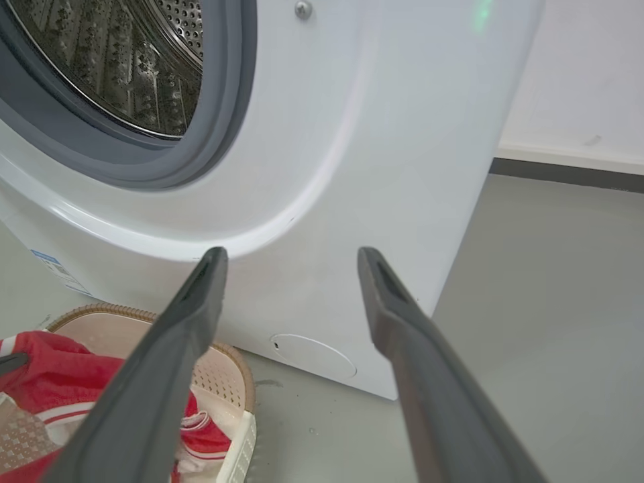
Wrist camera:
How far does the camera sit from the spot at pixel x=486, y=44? approximately 5.4 inches
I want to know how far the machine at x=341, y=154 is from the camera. approximately 7.7 inches
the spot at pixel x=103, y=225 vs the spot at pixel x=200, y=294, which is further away the spot at pixel x=103, y=225
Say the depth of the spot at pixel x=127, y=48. approximately 20.1 inches
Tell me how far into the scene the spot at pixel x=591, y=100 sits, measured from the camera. approximately 25.5 inches
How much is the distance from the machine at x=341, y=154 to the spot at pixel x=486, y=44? approximately 3.3 inches
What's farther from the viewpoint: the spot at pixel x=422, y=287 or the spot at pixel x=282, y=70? the spot at pixel x=422, y=287
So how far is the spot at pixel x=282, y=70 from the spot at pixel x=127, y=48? approximately 19.6 inches
